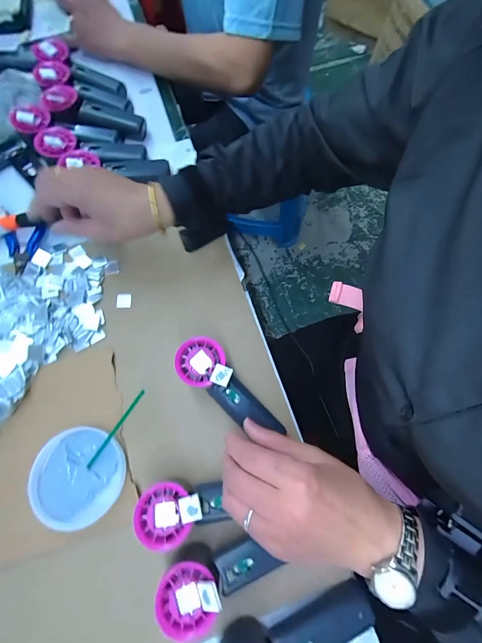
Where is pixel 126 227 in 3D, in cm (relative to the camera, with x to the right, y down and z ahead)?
(-13.5, -11.0, 33.9)

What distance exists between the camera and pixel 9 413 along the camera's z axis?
35.3 cm

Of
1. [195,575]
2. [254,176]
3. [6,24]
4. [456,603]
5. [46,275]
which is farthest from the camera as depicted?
[6,24]

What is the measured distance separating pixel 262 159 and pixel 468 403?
30.4 centimetres

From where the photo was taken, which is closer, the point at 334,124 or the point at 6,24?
the point at 334,124

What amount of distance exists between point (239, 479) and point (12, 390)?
0.995ft

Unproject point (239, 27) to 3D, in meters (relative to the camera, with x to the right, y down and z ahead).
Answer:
(-0.002, -0.473, 0.466)

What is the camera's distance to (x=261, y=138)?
12.92 inches

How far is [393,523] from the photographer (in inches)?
8.75

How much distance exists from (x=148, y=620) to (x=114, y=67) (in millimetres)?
985

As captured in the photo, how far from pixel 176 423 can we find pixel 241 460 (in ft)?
0.51

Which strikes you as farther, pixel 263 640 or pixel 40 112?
pixel 40 112

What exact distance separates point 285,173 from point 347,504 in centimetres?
33.6

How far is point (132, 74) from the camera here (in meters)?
0.56

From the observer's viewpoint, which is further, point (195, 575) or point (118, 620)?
point (118, 620)

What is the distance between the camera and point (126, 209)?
0.33 metres

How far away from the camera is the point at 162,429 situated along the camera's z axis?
36.5cm

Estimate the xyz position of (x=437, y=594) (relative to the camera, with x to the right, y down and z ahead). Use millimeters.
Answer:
(139, 193, 205)

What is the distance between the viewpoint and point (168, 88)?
1.862ft

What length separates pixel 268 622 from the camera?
292 mm

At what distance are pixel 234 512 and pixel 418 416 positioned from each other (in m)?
0.16

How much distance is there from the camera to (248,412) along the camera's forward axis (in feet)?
1.09

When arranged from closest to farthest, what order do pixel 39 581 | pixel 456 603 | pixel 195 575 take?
1. pixel 456 603
2. pixel 195 575
3. pixel 39 581
